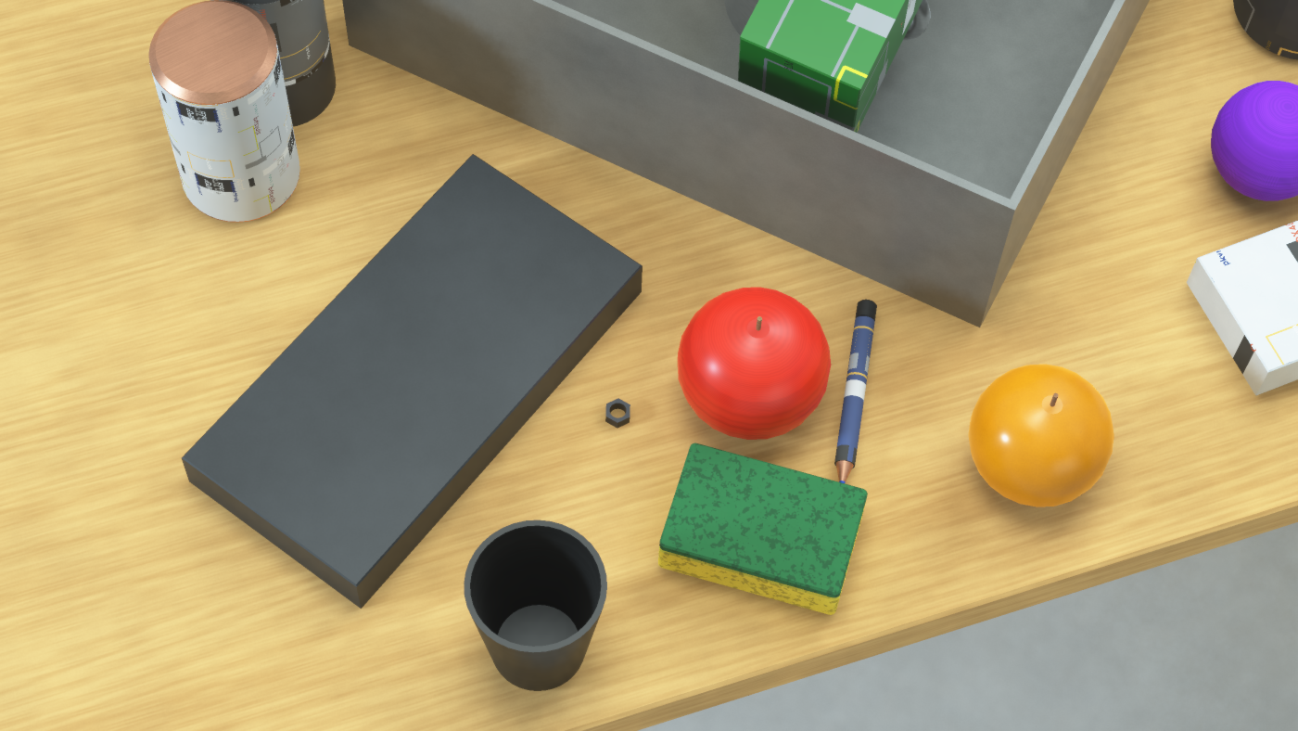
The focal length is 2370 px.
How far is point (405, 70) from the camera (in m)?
1.370
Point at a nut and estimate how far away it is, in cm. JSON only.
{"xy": [617, 405], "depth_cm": 126.6}
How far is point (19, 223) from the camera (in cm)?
131.6
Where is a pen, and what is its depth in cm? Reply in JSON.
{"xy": [855, 389], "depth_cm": 126.6}
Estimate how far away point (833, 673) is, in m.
1.909
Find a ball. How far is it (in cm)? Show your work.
Pixel: (1259, 141)
Edge pixels: (1254, 84), (1254, 198)
Size in the image = 198 - 84 = 114 px
True size ~ 6.2 cm
Depth = focal length * true size / size in the image = 2370 * 6.2 / 114 = 128.9 cm
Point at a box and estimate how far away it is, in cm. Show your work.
Pixel: (413, 378)
Edge pixels: (266, 538), (557, 209)
Size in the image = sqrt((557 - 266)**2 + (538 - 209)**2) = 439 px
True size ~ 24.0 cm
Depth = focal length * true size / size in the image = 2370 * 24.0 / 439 = 129.6 cm
